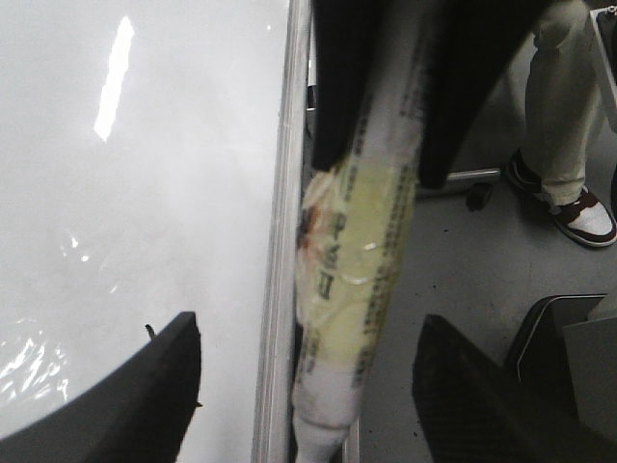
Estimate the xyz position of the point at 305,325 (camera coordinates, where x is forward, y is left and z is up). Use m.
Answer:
(0.104, 0.001, -0.025)

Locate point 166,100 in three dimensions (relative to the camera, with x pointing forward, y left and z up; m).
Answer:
(0.277, 0.083, 0.065)

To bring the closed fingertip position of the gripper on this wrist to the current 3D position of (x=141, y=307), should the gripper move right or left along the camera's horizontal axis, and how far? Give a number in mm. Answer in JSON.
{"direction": "left", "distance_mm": 81}

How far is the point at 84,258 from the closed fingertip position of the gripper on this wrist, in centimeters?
15.0

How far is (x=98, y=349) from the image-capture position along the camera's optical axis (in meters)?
0.214

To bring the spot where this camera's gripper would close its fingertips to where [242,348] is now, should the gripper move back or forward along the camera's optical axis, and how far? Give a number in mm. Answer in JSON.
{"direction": "forward", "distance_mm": 139}

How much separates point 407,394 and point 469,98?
1033 millimetres

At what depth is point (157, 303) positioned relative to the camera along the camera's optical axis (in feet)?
0.776

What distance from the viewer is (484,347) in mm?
1020

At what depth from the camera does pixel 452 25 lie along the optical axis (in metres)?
0.085

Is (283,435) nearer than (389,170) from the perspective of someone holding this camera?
No

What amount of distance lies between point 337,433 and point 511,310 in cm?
104.9

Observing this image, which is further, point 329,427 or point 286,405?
point 286,405

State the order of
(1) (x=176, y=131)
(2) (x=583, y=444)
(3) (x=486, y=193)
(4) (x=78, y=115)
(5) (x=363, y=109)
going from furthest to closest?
(3) (x=486, y=193) > (1) (x=176, y=131) > (4) (x=78, y=115) > (5) (x=363, y=109) > (2) (x=583, y=444)

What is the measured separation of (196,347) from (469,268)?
1081mm

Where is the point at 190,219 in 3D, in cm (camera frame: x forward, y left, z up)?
(26.2, 6.6, -0.4)

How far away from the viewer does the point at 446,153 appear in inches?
3.62

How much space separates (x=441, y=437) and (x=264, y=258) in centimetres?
19.5

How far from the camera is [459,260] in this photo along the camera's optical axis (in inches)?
44.08

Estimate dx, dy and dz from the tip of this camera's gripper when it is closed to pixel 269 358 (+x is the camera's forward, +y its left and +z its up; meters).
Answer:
(0.145, 0.021, -0.047)

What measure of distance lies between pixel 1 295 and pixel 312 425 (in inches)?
6.35

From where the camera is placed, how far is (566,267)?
1.055 m

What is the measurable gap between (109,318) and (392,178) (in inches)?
7.04

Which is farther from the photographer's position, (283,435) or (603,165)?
(603,165)

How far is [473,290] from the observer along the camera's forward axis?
42.56 inches

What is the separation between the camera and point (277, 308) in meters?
0.273

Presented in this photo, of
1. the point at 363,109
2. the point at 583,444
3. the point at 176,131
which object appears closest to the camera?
the point at 583,444
